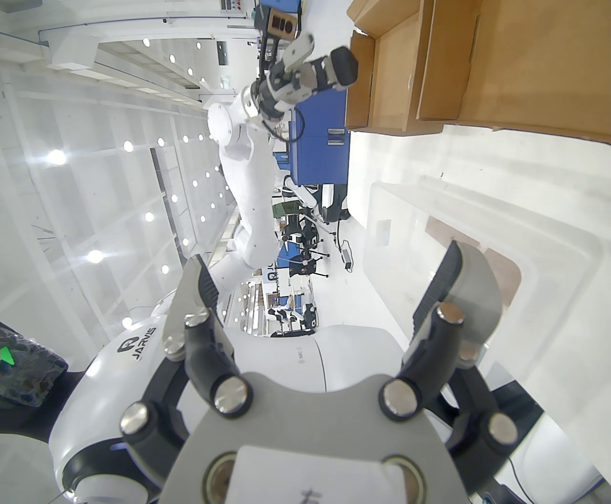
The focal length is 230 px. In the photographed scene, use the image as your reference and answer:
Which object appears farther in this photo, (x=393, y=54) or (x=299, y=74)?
(x=393, y=54)

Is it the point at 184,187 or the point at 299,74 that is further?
the point at 184,187

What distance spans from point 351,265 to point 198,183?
20.027ft

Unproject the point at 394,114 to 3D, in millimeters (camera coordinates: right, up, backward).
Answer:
(178, 270, -493)

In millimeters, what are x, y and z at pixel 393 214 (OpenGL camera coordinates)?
(158, 49, -448)

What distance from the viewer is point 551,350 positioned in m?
0.229

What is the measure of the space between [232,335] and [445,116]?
0.555m

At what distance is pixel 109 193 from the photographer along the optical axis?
153.73 inches

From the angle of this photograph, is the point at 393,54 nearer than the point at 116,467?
No

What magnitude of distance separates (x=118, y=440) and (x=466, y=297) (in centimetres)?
43.7

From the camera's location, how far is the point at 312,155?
1.445 metres

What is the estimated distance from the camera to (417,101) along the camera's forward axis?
321 mm

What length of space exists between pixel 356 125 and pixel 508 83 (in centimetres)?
39.7

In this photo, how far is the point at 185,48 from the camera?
227.21 inches

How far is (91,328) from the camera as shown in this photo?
3.350 m

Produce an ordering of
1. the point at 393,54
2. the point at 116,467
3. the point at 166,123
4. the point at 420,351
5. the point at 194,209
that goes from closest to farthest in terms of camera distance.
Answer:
the point at 420,351 → the point at 116,467 → the point at 393,54 → the point at 166,123 → the point at 194,209

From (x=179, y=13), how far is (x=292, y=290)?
5.399 metres

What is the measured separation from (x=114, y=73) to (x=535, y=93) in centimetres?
574.9

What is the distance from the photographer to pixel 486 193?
11.85 inches

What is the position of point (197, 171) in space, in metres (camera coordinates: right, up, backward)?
(-3.546, 2.101, -6.958)

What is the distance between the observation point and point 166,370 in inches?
3.10

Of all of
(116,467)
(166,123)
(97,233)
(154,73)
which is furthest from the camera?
(166,123)

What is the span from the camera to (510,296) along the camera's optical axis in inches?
10.80
